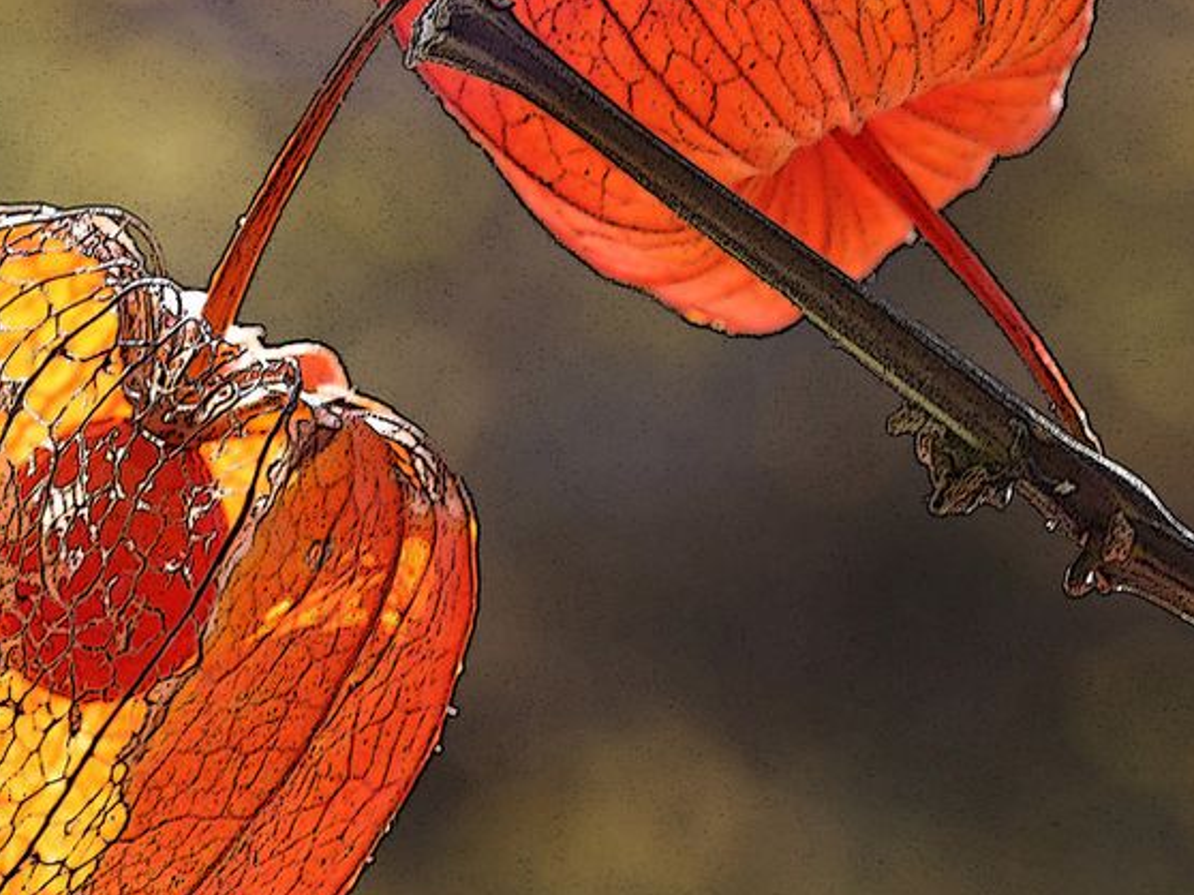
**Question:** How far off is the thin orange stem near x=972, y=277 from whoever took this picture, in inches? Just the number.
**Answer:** 6

